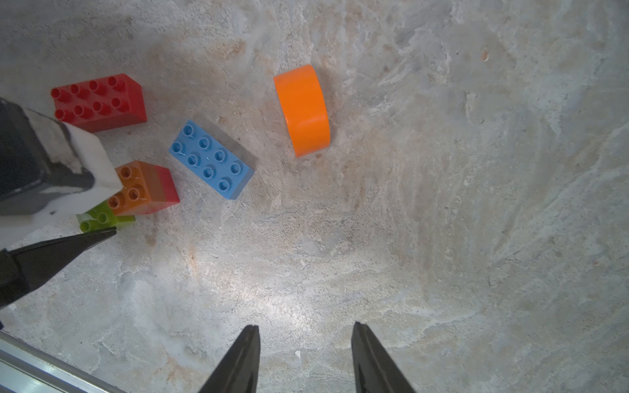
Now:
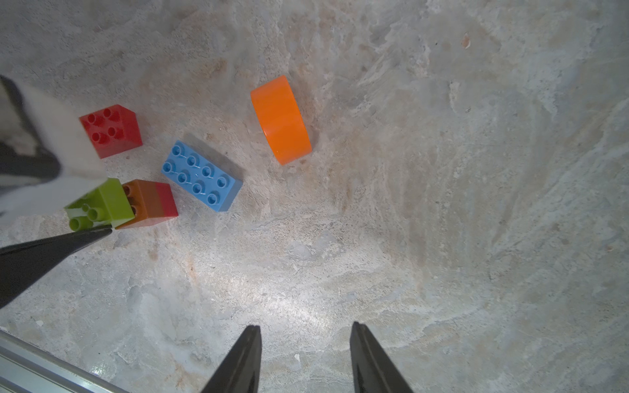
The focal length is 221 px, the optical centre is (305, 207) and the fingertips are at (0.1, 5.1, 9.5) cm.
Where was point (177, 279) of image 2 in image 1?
[175, 268]
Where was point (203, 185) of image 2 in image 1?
[214, 169]
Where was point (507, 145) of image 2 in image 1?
[514, 159]
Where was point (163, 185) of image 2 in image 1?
[163, 169]
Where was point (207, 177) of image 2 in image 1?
[220, 162]
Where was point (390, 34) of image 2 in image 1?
[414, 38]
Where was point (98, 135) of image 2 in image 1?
[99, 105]
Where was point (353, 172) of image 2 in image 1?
[368, 171]
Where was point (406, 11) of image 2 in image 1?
[431, 18]
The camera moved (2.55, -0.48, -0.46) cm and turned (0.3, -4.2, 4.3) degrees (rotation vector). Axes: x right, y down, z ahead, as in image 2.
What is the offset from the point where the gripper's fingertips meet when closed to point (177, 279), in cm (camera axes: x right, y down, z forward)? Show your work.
Match in image 1: (175, 268)
Lens distortion: small
Without the rotation = (175, 268) rotated by (-0.3, 4.2, -4.3) degrees = (200, 276)
Parallax in x = 200 - 177 = 23 px
Pixels from centre = 200 - 305 = -105 px
Depth = (focal length * move right - pixels from centre * move ahead) / parallax = (221 * 2.55 - (-105) * (-0.46)) / 23 = (563.55 - 48.3) / 23 = 515.25 / 23 = 22.4 cm
Right of the camera ~ -12.9 cm
Down from the camera ~ 6.8 cm
From the fingertips = (right, down, depth) - fingertips = (-12.9, 6.8, 22.4) - (0.1, 5.1, 9.5) = (-13.0, 1.7, 12.9) cm
Between the fingers? no
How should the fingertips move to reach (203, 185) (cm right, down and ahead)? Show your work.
Match in image 1: (214, 169)
Lens distortion: small
Without the rotation = (214, 169) rotated by (-0.3, 4.2, -4.3) degrees = (230, 177)
Parallax in x = 230 - 203 = 27 px
Pixels from centre = 230 - 305 = -75 px
Depth = (focal length * move right - pixels from centre * move ahead) / parallax = (221 * 2.55 - (-75) * (-0.46)) / 27 = (563.55 - 34.5) / 27 = 529.05 / 27 = 19.6 cm
Right of the camera = (x - centre x) * depth / focal length = (203 - 305) * 19.6 / 221 = -9.0 cm
Down from the camera = (y - centre y) * depth / focal length = (185 - 207) * 19.6 / 221 = -2.0 cm
From the fingertips = (right, down, depth) - fingertips = (-9.0, -2.0, 19.6) - (0.1, 5.1, 9.5) = (-9.1, -7.1, 10.1) cm
Between the fingers? no
